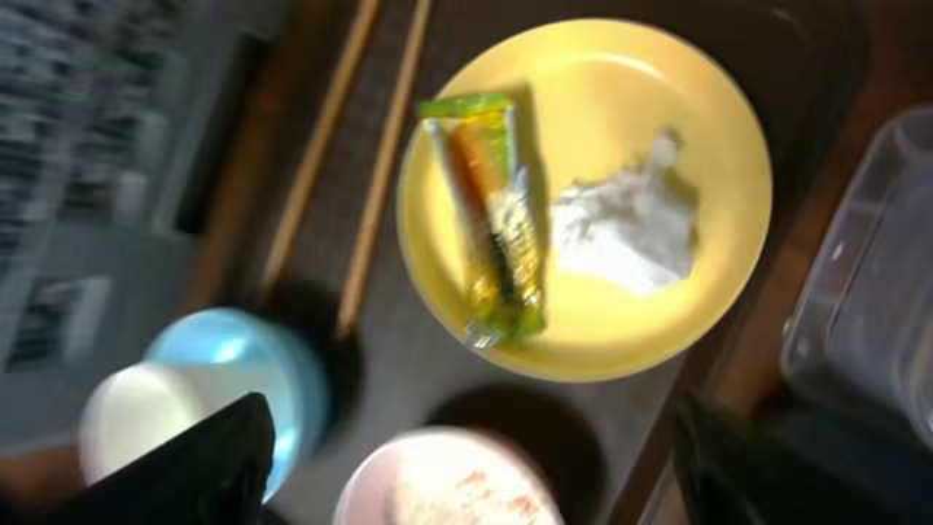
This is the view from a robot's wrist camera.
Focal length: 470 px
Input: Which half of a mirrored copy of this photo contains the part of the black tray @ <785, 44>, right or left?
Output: Left.
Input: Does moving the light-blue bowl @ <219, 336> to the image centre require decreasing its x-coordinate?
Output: No.
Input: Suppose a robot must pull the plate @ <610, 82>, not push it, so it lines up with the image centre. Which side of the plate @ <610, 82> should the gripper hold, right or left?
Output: Left.
